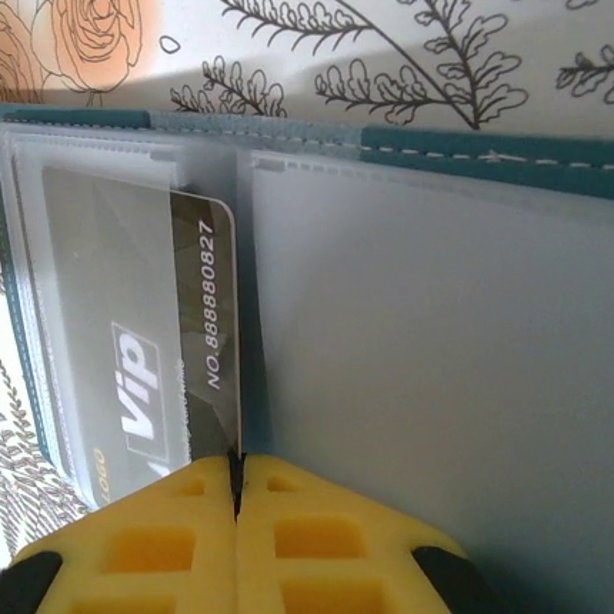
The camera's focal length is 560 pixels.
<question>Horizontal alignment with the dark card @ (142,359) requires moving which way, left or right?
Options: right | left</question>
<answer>left</answer>
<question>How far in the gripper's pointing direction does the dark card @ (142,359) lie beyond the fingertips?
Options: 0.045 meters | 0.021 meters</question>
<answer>0.021 meters</answer>
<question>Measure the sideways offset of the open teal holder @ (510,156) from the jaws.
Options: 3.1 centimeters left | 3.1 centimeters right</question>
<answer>3.1 centimeters right</answer>
